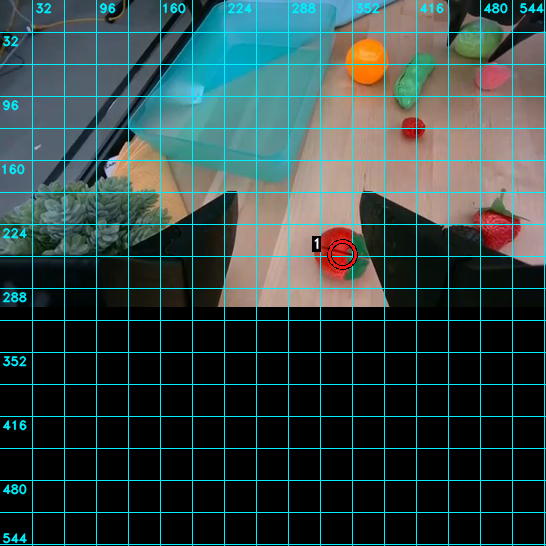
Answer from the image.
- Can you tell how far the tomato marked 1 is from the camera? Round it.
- 23 cm
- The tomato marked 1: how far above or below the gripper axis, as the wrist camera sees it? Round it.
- 10 cm down
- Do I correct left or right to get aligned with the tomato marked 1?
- right
